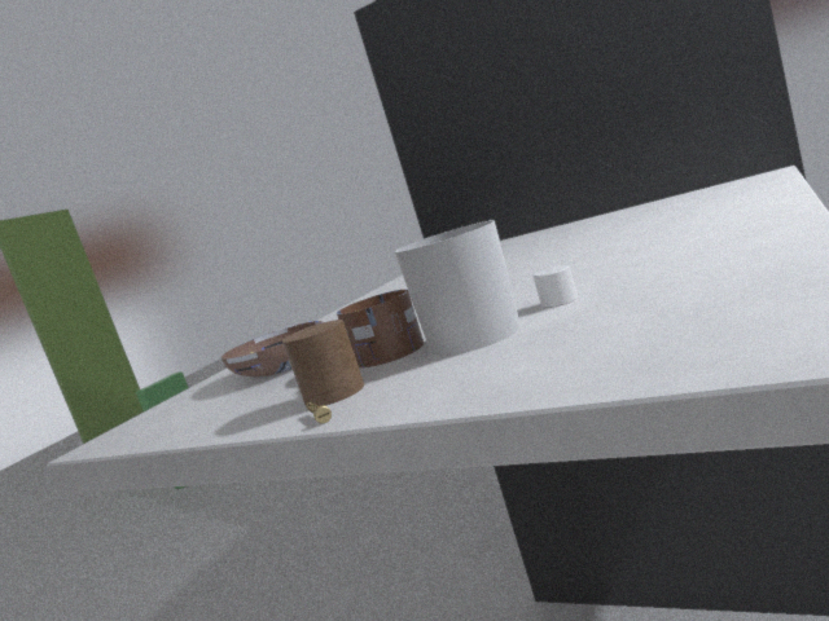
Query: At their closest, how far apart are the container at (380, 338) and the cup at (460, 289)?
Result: 1.1cm.
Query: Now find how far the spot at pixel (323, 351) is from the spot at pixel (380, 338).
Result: 8.0cm.
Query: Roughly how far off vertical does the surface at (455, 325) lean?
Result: 3 degrees.
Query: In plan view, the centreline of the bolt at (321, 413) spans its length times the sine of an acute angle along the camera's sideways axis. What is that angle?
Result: 22 degrees.
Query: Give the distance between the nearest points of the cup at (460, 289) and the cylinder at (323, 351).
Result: 5.9cm.
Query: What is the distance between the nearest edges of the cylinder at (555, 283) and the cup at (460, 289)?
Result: 3.2cm.
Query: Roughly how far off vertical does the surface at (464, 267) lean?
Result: 2 degrees.
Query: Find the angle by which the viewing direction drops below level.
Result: 10 degrees.
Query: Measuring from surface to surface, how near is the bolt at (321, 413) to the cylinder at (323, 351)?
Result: 1.0cm.
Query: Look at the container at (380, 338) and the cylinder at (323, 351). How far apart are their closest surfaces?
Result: 3.4cm.
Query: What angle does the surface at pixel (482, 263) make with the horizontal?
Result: 88 degrees.
